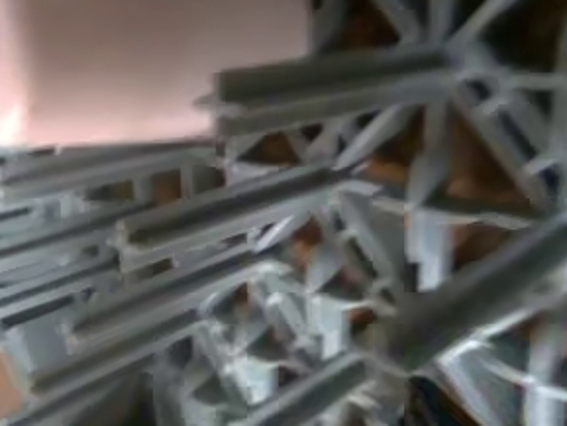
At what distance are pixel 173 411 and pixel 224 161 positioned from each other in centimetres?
14.1

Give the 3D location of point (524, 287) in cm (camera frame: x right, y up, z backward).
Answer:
(4.8, -1.5, -12.8)

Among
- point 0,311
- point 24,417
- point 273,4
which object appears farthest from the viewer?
point 0,311

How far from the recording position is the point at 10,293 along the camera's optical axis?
0.347 metres

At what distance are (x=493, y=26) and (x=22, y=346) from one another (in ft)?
0.925

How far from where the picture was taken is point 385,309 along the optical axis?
0.201 metres

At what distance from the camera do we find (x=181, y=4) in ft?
0.510

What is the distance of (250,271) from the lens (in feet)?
0.772

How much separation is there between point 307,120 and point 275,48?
4.9cm

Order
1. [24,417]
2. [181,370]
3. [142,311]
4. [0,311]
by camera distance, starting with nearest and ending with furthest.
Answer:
[142,311]
[24,417]
[181,370]
[0,311]

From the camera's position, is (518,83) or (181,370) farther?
(181,370)

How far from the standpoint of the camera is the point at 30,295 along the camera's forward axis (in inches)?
13.86

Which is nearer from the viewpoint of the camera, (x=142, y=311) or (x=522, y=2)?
(x=522, y=2)

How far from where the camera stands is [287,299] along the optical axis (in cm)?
23.4

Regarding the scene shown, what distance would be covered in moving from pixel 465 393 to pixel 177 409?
167mm

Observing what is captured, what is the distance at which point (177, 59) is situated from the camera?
0.160 m

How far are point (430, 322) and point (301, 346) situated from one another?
13.0 cm

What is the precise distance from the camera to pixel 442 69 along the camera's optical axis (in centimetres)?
16.3

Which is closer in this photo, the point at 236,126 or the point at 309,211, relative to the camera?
the point at 236,126

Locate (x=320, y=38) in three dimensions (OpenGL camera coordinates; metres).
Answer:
(0.011, 0.053, -0.189)

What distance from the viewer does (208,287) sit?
223 millimetres

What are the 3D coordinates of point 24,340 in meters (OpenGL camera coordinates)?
(-0.135, -0.066, -0.334)
